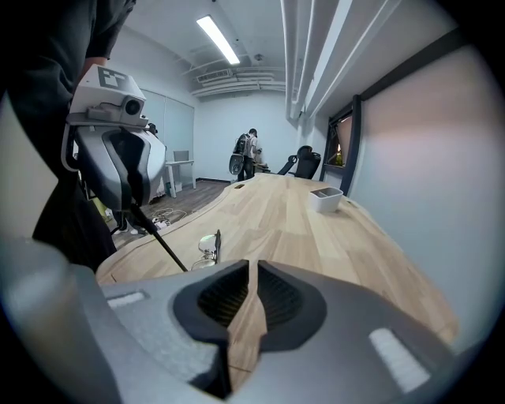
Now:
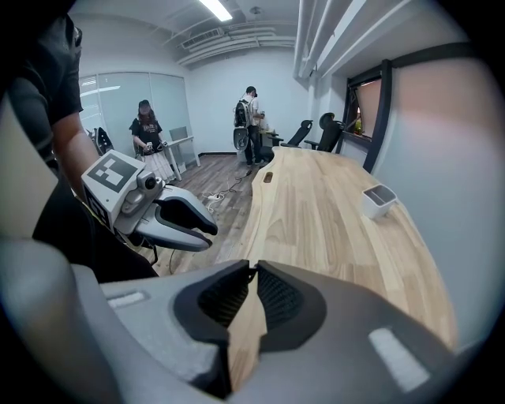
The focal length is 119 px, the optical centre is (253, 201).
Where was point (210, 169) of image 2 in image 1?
[204, 192]
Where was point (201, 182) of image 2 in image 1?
[193, 202]
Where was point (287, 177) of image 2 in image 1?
[254, 188]
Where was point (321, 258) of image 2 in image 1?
[253, 224]
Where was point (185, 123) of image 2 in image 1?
[189, 148]
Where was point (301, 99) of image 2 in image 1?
[292, 138]
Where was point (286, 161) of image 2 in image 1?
[261, 180]
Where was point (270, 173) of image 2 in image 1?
[242, 185]
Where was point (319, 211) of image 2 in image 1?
[267, 203]
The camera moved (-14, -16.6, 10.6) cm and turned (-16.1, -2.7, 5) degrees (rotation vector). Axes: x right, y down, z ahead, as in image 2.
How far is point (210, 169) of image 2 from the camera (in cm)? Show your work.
In image 1: (204, 192)
Lens distortion: small
Without the rotation = (204, 192) rotated by (16.1, 2.7, -5) degrees = (206, 162)
Shift in y = 162 − 169 = -7 px, too small to triangulate
Depth by eye ≈ 267.8 cm
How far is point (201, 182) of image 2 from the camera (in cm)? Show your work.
In image 1: (193, 202)
Lens distortion: small
Without the rotation = (193, 202) rotated by (16.1, 2.7, -5) degrees = (197, 173)
Shift in y = 173 − 182 = -9 px, too small to triangulate
Depth by eye ≈ 217.4 cm
